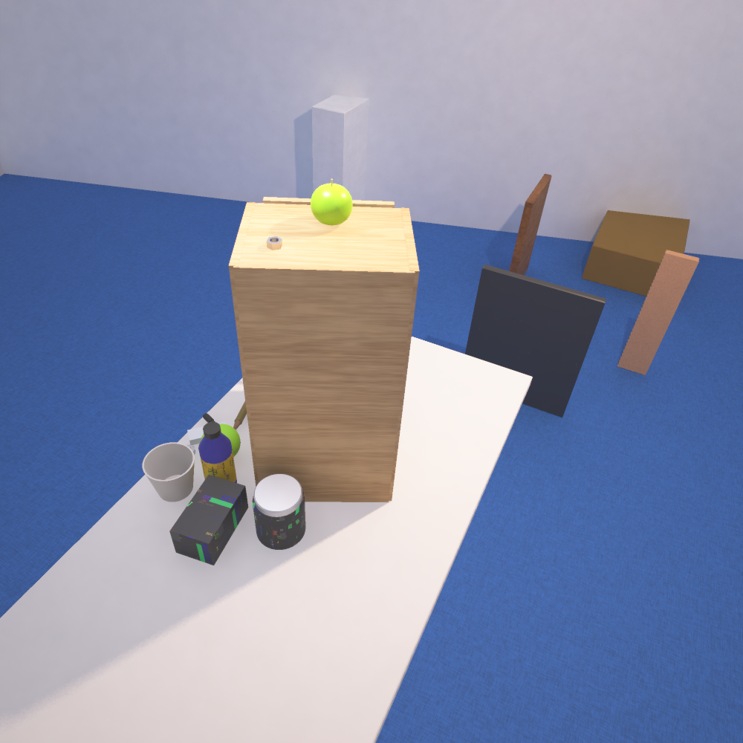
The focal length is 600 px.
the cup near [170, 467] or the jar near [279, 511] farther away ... the cup
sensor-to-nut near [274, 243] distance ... 820 mm
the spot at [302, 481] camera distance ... 1085 mm
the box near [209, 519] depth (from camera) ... 1009 mm
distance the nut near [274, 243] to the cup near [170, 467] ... 543 mm
